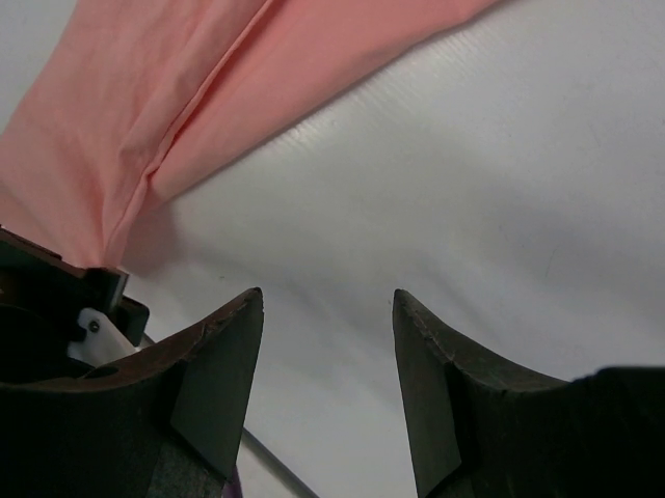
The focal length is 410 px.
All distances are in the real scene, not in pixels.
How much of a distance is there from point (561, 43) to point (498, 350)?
188 mm

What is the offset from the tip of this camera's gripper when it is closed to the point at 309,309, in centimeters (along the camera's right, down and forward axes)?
(-1.9, 3.0, 16.4)

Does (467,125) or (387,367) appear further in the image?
(387,367)

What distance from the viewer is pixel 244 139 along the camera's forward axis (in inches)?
10.99

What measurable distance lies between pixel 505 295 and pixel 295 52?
20.3 cm

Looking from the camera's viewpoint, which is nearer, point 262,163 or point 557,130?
point 557,130

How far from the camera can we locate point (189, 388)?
7.9 cm

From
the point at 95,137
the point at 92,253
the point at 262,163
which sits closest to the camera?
the point at 262,163

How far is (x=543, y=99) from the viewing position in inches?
8.78

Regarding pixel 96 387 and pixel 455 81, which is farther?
pixel 455 81

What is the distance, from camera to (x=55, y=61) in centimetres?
31.2

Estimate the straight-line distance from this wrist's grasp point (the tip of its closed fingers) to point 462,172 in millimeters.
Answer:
142

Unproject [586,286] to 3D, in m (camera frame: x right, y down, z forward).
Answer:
(0.148, 0.024, 0.245)

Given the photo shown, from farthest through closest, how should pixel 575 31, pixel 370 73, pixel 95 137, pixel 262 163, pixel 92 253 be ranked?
pixel 92 253, pixel 95 137, pixel 262 163, pixel 370 73, pixel 575 31

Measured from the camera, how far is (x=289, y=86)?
0.853 feet

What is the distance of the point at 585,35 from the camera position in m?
0.209

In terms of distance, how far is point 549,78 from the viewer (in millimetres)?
220

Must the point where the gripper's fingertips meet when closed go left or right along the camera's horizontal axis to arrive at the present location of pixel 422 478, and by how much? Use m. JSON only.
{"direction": "right", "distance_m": 0.024}

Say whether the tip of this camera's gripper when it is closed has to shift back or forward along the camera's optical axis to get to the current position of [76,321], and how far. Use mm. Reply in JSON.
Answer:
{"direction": "forward", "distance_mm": 34}

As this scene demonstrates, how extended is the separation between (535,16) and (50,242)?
39.8cm

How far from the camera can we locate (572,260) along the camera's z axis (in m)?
0.243

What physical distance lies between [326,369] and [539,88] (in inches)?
9.59

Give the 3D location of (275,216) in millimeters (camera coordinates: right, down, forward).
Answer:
(-48, -22, 299)

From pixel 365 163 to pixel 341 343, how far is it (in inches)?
5.43

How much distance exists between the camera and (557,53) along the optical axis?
21.5 centimetres

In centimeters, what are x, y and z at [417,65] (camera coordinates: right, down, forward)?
(4.5, -10.6, 23.9)

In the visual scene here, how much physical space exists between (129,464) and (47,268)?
0.536 feet
